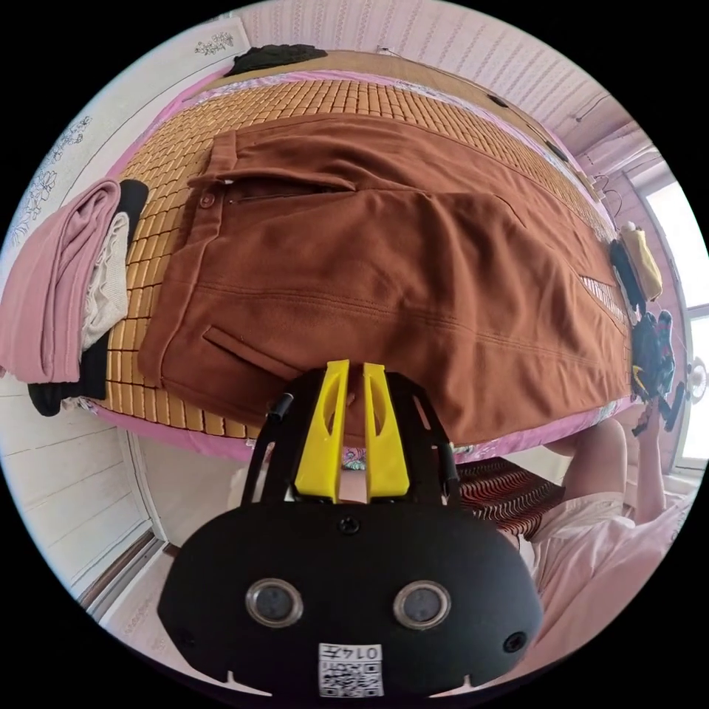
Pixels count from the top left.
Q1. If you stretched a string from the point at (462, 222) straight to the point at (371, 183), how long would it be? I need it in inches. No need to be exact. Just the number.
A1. 4

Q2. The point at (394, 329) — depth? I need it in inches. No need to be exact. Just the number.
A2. 7

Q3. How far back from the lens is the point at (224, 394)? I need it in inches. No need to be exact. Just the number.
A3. 6

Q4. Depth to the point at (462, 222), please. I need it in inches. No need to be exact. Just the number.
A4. 7

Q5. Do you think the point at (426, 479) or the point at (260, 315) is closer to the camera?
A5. point at (426, 479)

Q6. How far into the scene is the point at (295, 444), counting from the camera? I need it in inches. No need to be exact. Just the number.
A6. 3

